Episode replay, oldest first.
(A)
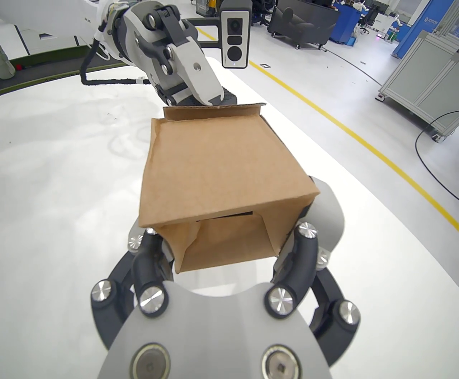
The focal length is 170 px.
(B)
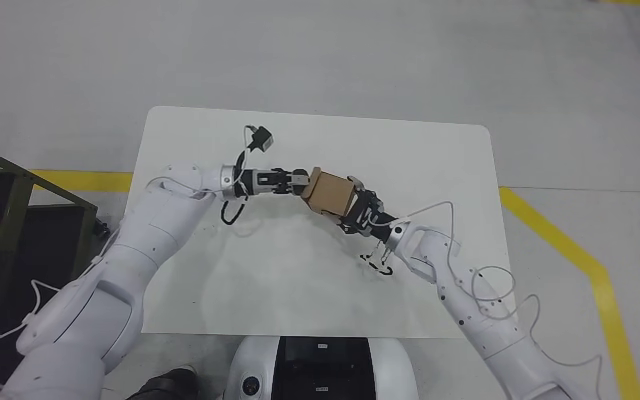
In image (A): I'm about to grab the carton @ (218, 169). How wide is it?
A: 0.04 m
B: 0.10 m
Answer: B
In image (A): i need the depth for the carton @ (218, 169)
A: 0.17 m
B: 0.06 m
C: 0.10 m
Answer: C
